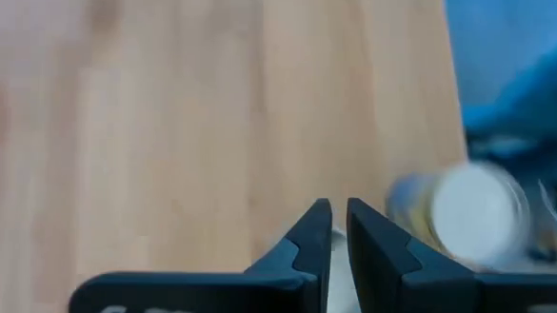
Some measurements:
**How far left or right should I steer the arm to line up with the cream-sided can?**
Right by 90 millimeters

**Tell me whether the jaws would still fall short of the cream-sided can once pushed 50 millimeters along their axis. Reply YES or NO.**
YES

